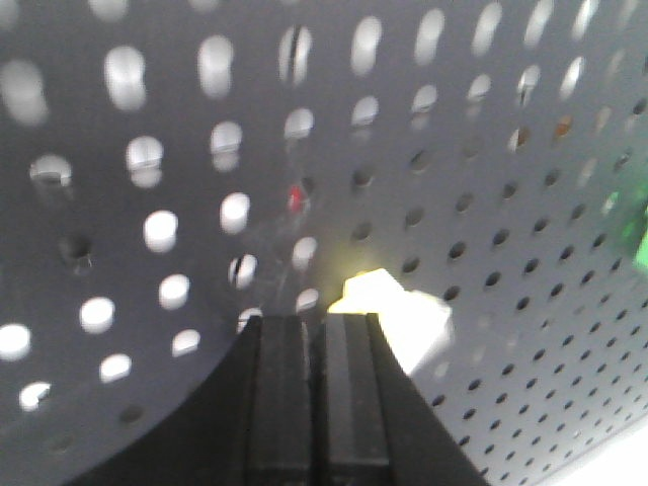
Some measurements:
Compared with pixel 151,326, is pixel 157,427 closer to the camera?
Yep.
the depth at pixel 103,31? Roughly is fine.
4 inches.
Which of pixel 295,470 and pixel 79,404 is the camera farther from?
Pixel 79,404.
What's the camera's distance to pixel 628,214? Roughly is fine.
7 inches.
